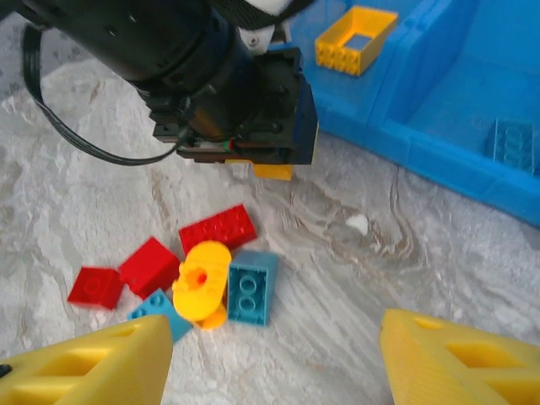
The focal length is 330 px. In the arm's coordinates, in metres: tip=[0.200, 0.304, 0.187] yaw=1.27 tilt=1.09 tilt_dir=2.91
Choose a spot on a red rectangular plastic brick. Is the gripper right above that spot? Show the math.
Red rectangular plastic brick: pixel (231, 228)
Where the gripper would land: (306, 397)
Offset right in the image ≈ -0.056 m
Offset up in the image ≈ 0.129 m
Image right, in the arm's axes = (cos(yaw), sin(yaw)) = (cos(1.27), sin(1.27)) = (0.296, 0.955)
Image up, in the arm's axes = (-sin(yaw), cos(yaw)) = (-0.955, 0.296)
Move = offset right × image right + offset up × image up = -0.056 × (0.296, 0.955) + 0.129 × (-0.955, 0.296) = (-0.140, -0.015) m
Target = tip + move = (0.200, 0.304) + (-0.140, -0.015) = (0.060, 0.289) m
Length of the move = √((-0.140)² + (-0.015)²) = 0.141 m
Lined up (within 0.02 m)? 0.141 ≥ 0.02, so no
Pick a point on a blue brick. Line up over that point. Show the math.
Blue brick: pixel (156, 304)
Where the gripper would land: (306, 397)
Offset right in the image ≈ -0.107 m
Offset up in the image ≈ 0.060 m
Image right, in the arm's axes = (cos(yaw), sin(yaw)) = (cos(1.27), sin(1.27)) = (0.296, 0.955)
Image up, in the arm's axes = (-sin(yaw), cos(yaw)) = (-0.955, 0.296)
Move = offset right × image right + offset up × image up = -0.107 × (0.296, 0.955) + 0.060 × (-0.955, 0.296) = (-0.089, -0.084) m
Target = tip + move = (0.200, 0.304) + (-0.089, -0.084) = (0.111, 0.220) m
Length of the move = √((-0.089)² + (-0.084)²) = 0.122 m
Lined up to begin with (within 0.02 m)? 0.122 ≥ 0.02, so no
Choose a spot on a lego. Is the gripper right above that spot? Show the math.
Lego: pixel (254, 269)
Where the gripper would land: (306, 397)
Offset right in the image ≈ -0.032 m
Offset up in the image ≈ 0.084 m
Image right, in the arm's axes = (cos(yaw), sin(yaw)) = (cos(1.27), sin(1.27)) = (0.296, 0.955)
Image up, in the arm's axes = (-sin(yaw), cos(yaw)) = (-0.955, 0.296)
Move = offset right × image right + offset up × image up = -0.032 × (0.296, 0.955) + 0.084 × (-0.955, 0.296) = (-0.090, -0.006) m
Target = tip + move = (0.200, 0.304) + (-0.090, -0.006) = (0.110, 0.298) m
Length of the move = √((-0.090)² + (-0.006)²) = 0.090 m
Lined up (within 0.02 m)? 0.090 ≥ 0.02, so no
